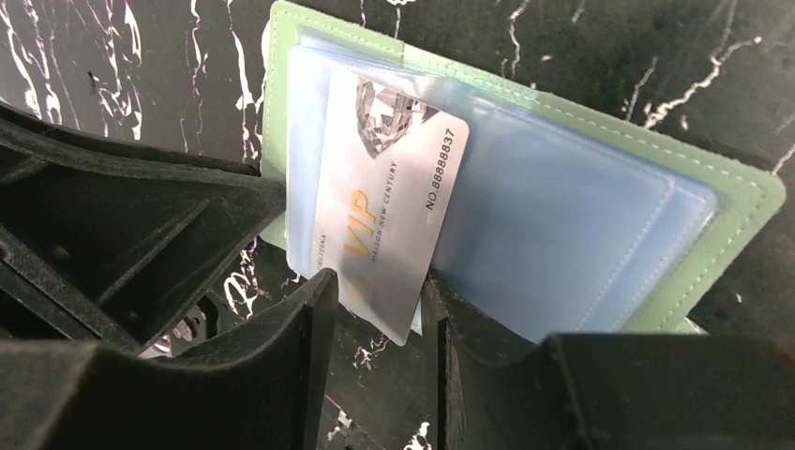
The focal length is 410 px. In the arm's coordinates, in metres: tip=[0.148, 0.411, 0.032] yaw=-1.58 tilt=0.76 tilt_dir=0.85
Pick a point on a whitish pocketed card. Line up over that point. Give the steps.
Whitish pocketed card: at (393, 140)
Spot straight below the gripper: (380, 274)
Error right in the picture ≈ 0.007 m
Error up in the picture ≈ 0.050 m
Picture right, in the arm's axes = (cos(yaw), sin(yaw)) = (cos(-1.58), sin(-1.58)) = (-0.009, -1.000)
Picture up, in the arm's axes = (-sin(yaw), cos(yaw)) = (1.000, -0.009)
Move = error right × picture right + error up × picture up = 0.007 × (-0.009, -1.000) + 0.050 × (1.000, -0.009) = (0.050, -0.007) m
Goal = tip + move = (0.148, 0.411) + (0.050, -0.007) = (0.198, 0.404) m
Length of the move = √(0.050² + (-0.007)²) = 0.050 m
Lined up already (within 0.02 m)? 0.050 ≥ 0.02, so no
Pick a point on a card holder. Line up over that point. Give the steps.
Card holder: at (603, 219)
Spot straight below the gripper: (380, 274)
Error right in the picture ≈ 0.069 m
Error up in the picture ≈ 0.036 m
Picture right, in the arm's axes = (cos(yaw), sin(yaw)) = (cos(-1.58), sin(-1.58)) = (-0.009, -1.000)
Picture up, in the arm's axes = (-sin(yaw), cos(yaw)) = (1.000, -0.009)
Move = error right × picture right + error up × picture up = 0.069 × (-0.009, -1.000) + 0.036 × (1.000, -0.009) = (0.035, -0.069) m
Goal = tip + move = (0.148, 0.411) + (0.035, -0.069) = (0.183, 0.342) m
Length of the move = √(0.035² + (-0.069)²) = 0.077 m
Lined up already (within 0.02 m)? 0.077 ≥ 0.02, so no
